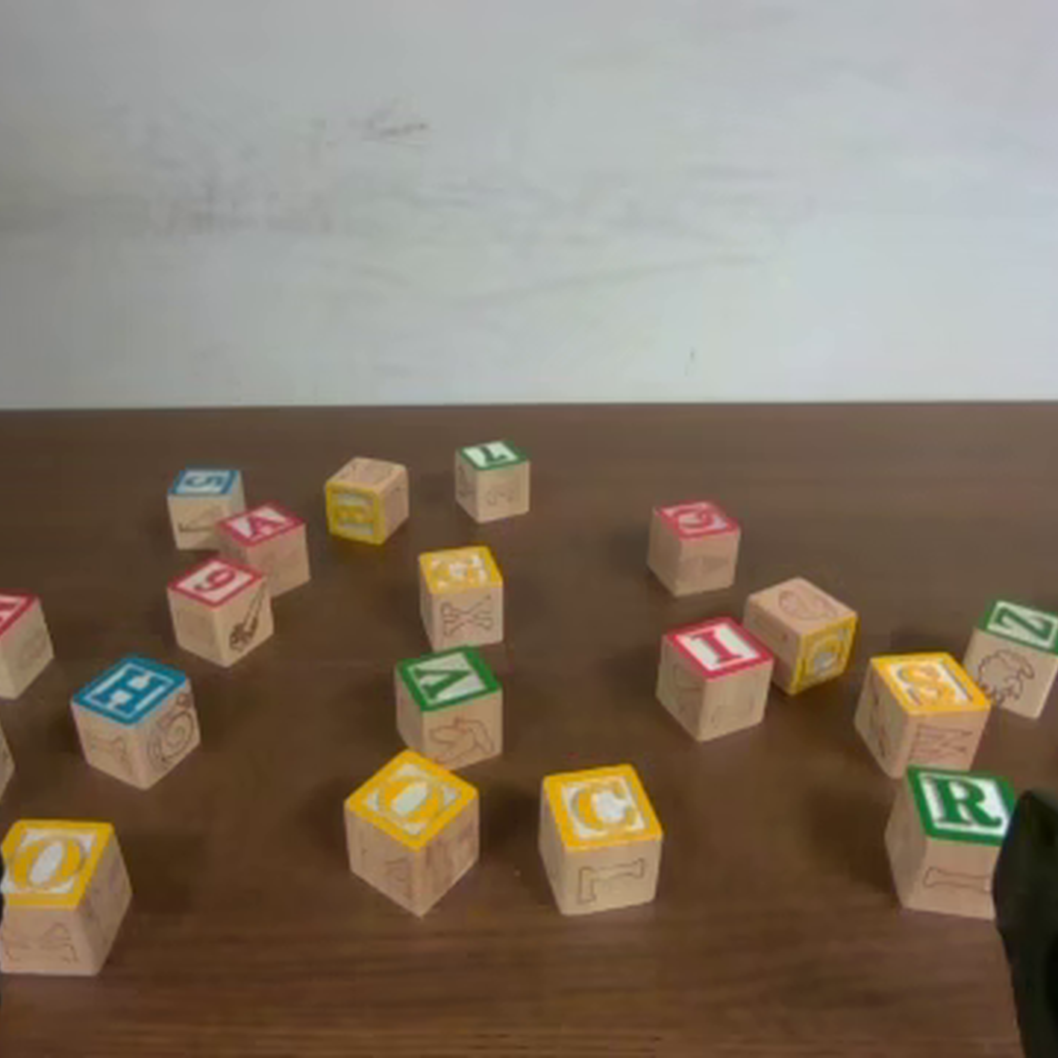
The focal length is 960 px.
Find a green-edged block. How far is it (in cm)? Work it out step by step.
Position in the image: (445, 677)
Edges: (410, 688), (490, 668)
Size in the image = √((490 − 410)² + (688 − 668)²) = 82 px
Real size ≈ 2.9 cm
Distance = focal length × real size ÷ size in the image = 960 × 2.9 ÷ 82 = 34.0 cm
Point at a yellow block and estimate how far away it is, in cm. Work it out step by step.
Position in the image: (601, 803)
Edges: (554, 814), (647, 800)
Size in the image = √((647 − 554)² + (814 − 800)²) = 94 px
Real size ≈ 2.9 cm
Distance = focal length × real size ÷ size in the image = 960 × 2.9 ÷ 94 = 29.6 cm
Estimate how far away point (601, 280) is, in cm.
59.7
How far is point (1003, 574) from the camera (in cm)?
45.5
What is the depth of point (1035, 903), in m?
0.09
